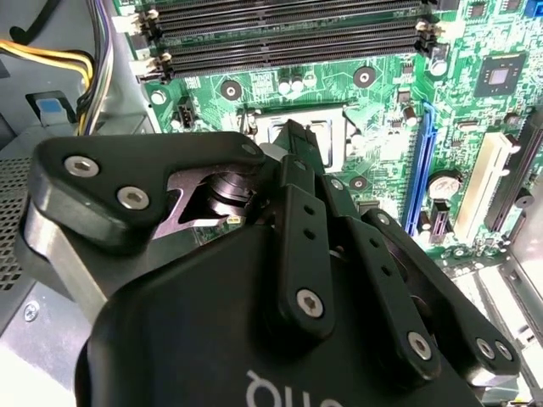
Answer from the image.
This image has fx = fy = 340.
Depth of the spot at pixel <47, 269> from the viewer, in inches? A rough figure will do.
3 in
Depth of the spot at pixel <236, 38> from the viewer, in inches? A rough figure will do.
7 in
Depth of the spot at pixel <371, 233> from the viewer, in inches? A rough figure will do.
4 in
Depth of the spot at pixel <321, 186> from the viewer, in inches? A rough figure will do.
5 in
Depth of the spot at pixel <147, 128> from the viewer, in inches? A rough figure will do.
8 in
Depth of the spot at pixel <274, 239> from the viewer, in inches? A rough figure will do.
4 in
